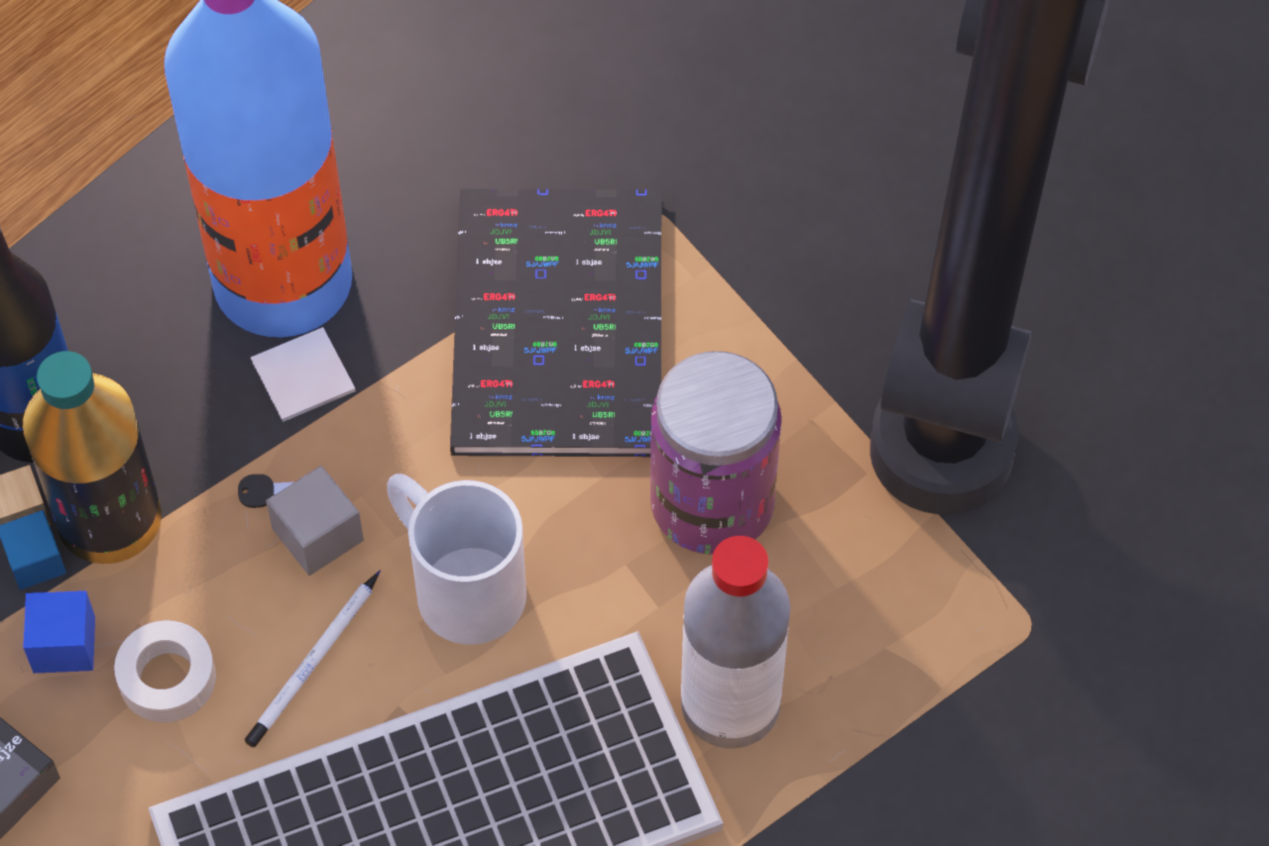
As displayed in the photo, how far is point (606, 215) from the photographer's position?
6.469 feet

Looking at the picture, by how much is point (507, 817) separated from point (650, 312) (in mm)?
348

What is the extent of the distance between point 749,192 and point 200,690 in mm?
484

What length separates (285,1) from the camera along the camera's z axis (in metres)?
2.955

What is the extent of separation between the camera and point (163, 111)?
2.893 m

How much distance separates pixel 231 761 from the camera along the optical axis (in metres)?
1.802

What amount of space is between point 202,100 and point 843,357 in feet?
1.454

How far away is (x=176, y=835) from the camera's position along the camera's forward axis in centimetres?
176.1

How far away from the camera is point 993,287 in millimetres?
1718

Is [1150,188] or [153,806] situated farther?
[1150,188]

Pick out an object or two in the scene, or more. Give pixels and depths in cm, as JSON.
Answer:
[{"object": "mug", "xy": [464, 548], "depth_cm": 186.5}]

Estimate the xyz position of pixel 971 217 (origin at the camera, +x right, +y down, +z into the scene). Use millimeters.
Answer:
(182, -111, 1679)

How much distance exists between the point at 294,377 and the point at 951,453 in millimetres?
407

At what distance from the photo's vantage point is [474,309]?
193.7cm

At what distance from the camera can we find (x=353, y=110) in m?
2.026

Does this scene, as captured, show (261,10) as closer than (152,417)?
Yes

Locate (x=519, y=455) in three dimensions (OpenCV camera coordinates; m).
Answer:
(-0.070, 0.020, 1.900)
